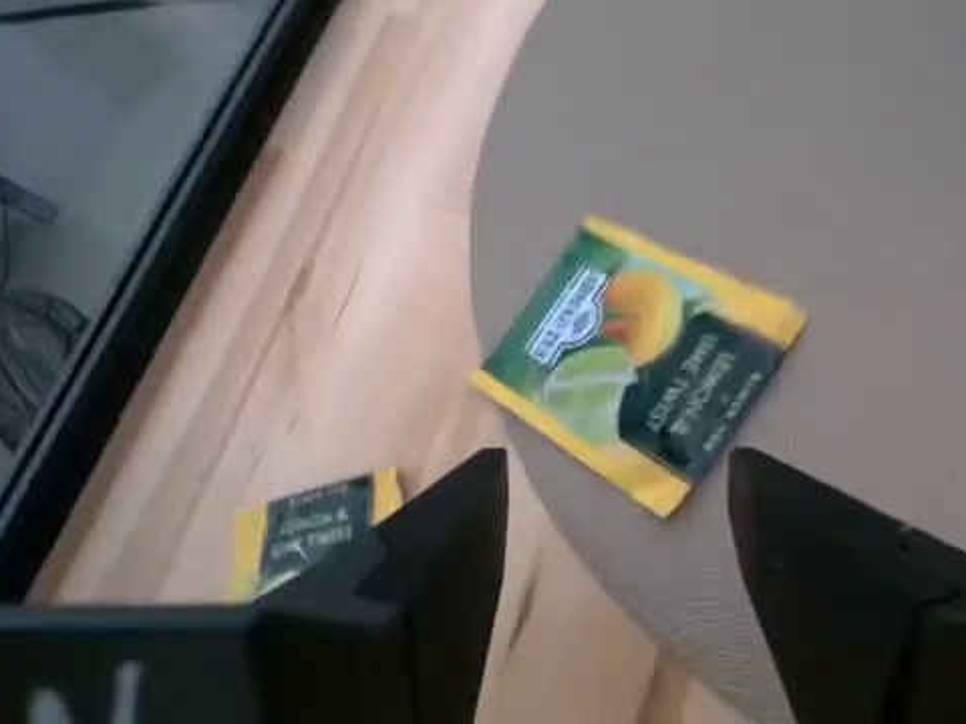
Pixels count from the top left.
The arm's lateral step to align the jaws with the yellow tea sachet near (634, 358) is 0.9 centimetres to the right.
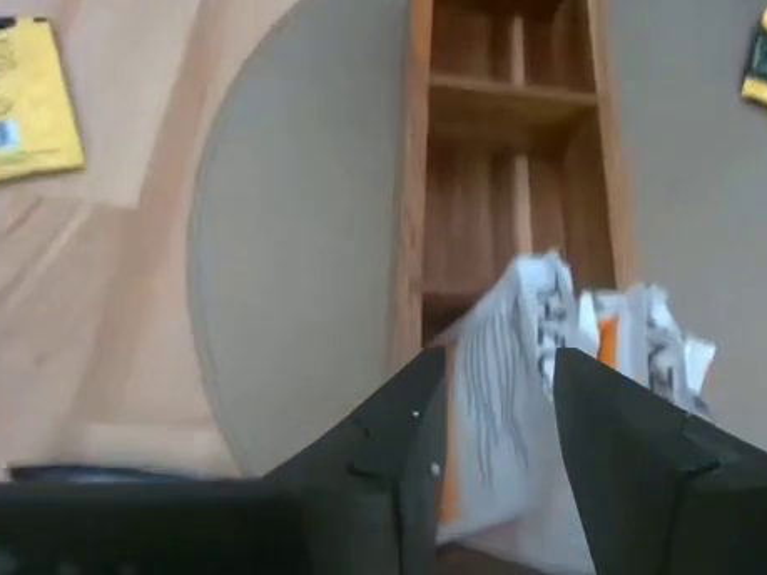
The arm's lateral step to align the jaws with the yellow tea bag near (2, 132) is 18.2 centimetres to the left.
